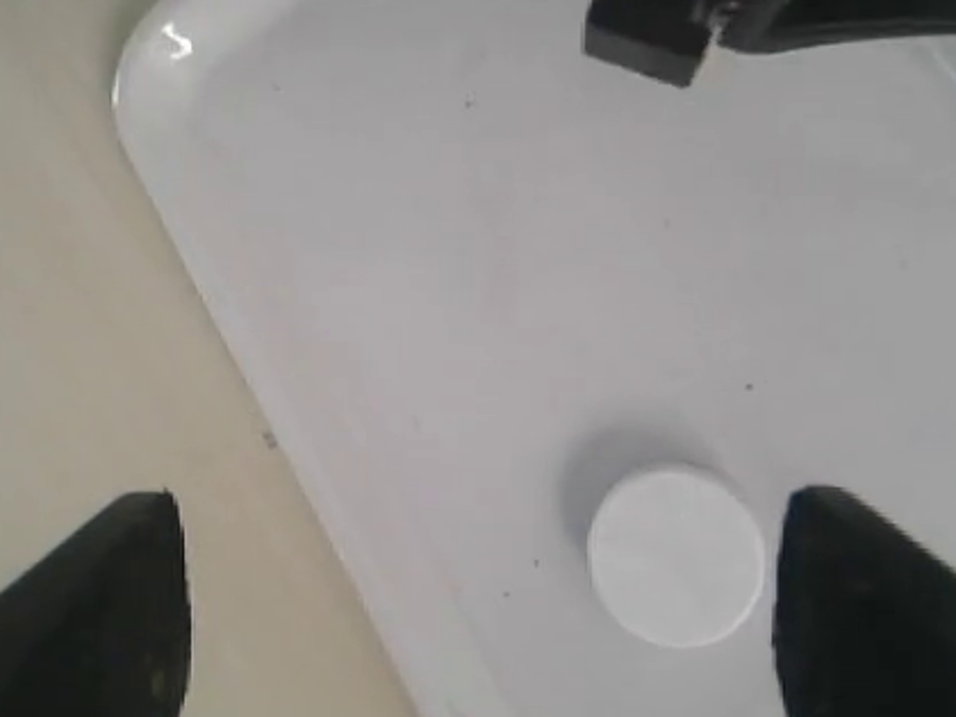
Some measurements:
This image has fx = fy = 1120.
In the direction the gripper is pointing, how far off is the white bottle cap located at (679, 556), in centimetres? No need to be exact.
13 cm more.

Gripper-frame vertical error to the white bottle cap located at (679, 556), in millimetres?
Go 87 mm down.

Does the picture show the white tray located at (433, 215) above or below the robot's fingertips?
In the picture, the white tray located at (433, 215) is above the robot's fingertips.

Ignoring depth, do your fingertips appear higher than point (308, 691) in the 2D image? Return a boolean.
True.

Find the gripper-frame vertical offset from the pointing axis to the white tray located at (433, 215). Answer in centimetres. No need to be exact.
It's 2 cm down in the gripper's frame.

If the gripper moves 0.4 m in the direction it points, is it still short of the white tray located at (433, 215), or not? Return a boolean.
False

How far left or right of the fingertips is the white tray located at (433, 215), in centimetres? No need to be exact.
1 cm left or so.

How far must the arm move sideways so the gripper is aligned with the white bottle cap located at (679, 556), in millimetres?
My estimate is 49 mm right.

